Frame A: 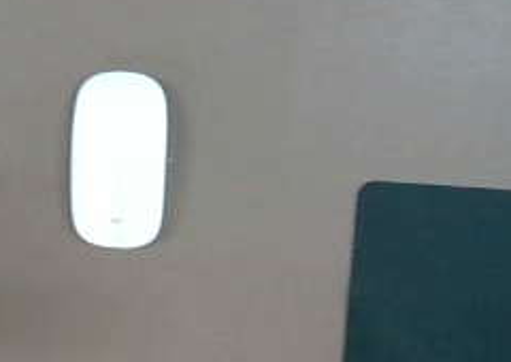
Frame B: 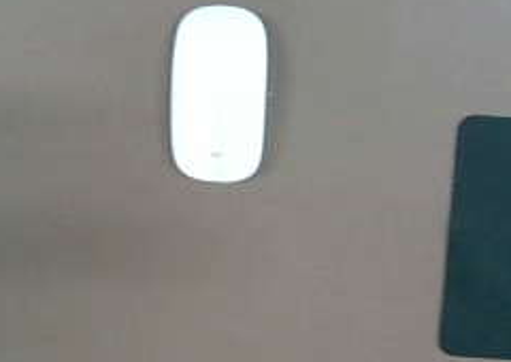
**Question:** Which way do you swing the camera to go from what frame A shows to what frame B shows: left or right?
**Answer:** left

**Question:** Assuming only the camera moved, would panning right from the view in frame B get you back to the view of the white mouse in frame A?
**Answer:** yes

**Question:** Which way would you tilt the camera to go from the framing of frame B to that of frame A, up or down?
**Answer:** up

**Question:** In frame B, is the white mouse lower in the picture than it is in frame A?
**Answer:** no

